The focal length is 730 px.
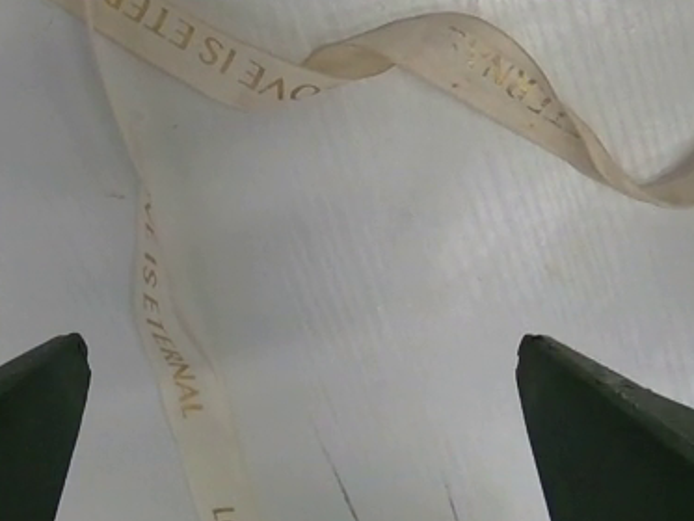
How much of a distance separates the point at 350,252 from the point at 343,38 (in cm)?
7.5

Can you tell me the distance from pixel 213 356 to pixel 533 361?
0.541 feet

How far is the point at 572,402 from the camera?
0.394 ft

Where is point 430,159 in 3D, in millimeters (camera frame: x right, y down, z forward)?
(28, -35, 254)

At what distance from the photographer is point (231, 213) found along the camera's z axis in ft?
0.849

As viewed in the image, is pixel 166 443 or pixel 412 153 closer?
pixel 412 153

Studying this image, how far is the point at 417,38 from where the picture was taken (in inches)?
9.35

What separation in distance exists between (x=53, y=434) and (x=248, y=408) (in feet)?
0.538

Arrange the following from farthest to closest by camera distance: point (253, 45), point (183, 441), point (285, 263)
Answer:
point (183, 441)
point (285, 263)
point (253, 45)

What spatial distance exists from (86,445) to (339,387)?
107 millimetres

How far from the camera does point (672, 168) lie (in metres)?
0.257

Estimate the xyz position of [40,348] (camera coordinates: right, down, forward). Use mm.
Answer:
(-56, 16, 129)

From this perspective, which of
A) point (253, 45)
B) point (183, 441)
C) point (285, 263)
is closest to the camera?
point (253, 45)

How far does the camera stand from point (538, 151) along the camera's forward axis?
0.834 ft

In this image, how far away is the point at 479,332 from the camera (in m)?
0.278

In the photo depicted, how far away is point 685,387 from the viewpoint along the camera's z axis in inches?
11.37

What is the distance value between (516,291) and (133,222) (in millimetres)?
142

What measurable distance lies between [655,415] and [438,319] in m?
0.177

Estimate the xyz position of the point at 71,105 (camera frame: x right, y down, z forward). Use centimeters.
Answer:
(-9.4, -5.3, 24.3)

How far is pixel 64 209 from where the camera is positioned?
0.256m

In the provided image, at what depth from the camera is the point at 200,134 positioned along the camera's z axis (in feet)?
0.811

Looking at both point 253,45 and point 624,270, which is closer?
point 253,45

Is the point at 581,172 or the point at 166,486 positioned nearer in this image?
the point at 581,172
